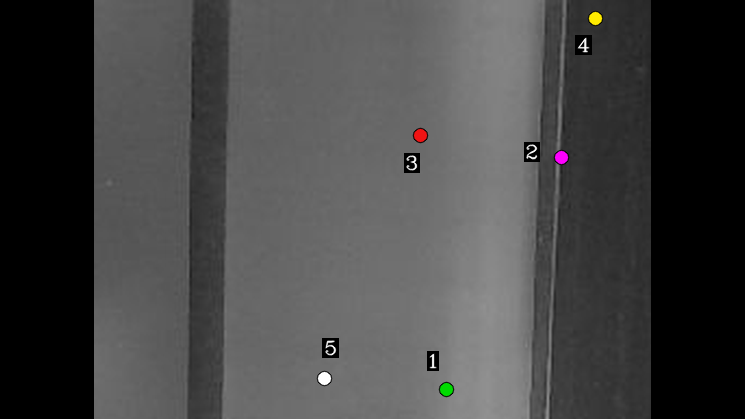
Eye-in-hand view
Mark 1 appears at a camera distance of 31.5 cm.
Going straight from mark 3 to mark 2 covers 4.3 cm.
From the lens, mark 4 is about 27.9 cm away.
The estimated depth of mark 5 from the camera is 30.3 cm.
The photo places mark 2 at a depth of 30.1 cm.
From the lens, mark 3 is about 30.4 cm away.
